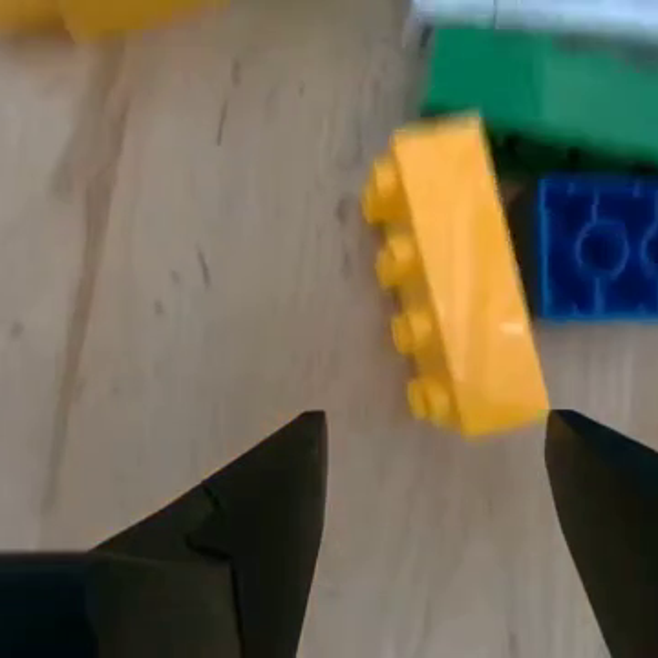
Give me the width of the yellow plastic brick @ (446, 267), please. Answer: around 27 mm
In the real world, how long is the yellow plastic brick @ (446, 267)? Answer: around 63 mm
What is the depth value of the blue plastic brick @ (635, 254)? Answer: around 136 mm
